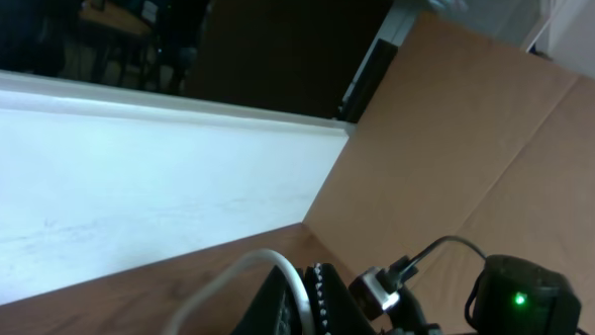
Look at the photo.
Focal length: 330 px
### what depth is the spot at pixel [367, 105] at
100.5 centimetres

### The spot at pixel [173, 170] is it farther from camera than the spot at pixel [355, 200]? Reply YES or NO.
NO

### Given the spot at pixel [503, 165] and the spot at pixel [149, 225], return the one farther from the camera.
the spot at pixel [503, 165]

